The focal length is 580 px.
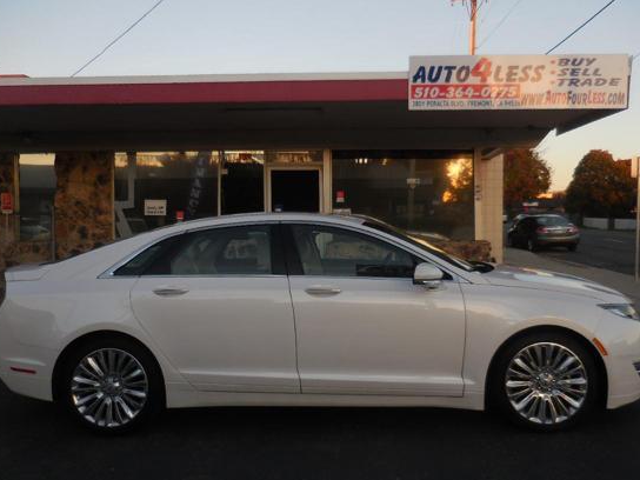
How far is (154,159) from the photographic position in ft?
35.1

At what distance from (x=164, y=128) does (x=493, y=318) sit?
7.58 metres

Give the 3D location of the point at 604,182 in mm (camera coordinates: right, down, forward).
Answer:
(25377, -5096, 50431)

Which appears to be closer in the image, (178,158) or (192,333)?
(192,333)

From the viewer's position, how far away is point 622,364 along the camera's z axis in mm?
3961

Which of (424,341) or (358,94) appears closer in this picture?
(424,341)

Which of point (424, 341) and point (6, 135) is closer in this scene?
point (424, 341)

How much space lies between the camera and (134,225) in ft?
35.7

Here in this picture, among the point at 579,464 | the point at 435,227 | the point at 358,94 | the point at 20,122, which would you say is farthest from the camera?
the point at 435,227

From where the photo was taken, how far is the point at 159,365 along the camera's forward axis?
415 centimetres

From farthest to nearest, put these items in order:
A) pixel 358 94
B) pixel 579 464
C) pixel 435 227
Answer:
1. pixel 435 227
2. pixel 358 94
3. pixel 579 464

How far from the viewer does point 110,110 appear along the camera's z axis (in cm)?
806

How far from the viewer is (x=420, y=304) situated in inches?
157

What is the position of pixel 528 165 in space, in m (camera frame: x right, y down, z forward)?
(16.98, -6.07, 46.07)

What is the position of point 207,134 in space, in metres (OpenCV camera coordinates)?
(-2.01, -1.89, 10.32)

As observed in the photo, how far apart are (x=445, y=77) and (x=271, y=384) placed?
481 cm

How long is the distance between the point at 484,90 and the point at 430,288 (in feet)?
13.7

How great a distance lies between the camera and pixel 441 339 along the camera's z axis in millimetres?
3963

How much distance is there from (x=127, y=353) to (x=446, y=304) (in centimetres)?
228

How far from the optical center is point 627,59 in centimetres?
701

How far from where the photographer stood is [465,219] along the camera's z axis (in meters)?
10.7

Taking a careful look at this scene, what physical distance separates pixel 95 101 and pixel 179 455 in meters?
5.25

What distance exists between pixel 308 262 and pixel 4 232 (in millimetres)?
8346
